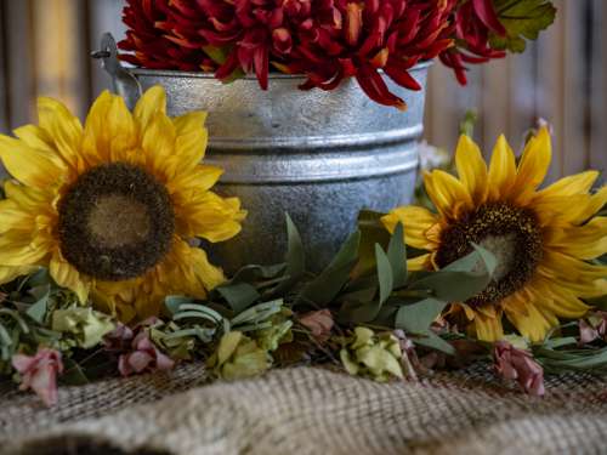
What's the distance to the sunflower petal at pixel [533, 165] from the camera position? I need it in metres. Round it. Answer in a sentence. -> The z-distance from the camera to the sunflower petal at pixel [533, 165] is 0.84 metres.
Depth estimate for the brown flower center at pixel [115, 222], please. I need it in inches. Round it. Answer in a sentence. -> In this image, the depth of the brown flower center at pixel [115, 222] is roughly 33 inches.
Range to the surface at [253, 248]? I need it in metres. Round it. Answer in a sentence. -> Along the camera's viewing axis, the surface at [253, 248] is 0.91 metres out.
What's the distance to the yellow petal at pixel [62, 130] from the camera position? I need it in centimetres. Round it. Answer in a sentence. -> Along the camera's viewing axis, the yellow petal at pixel [62, 130] is 83 centimetres out.
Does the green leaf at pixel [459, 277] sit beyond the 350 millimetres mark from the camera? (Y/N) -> Y
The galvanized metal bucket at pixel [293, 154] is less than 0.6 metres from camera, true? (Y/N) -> N
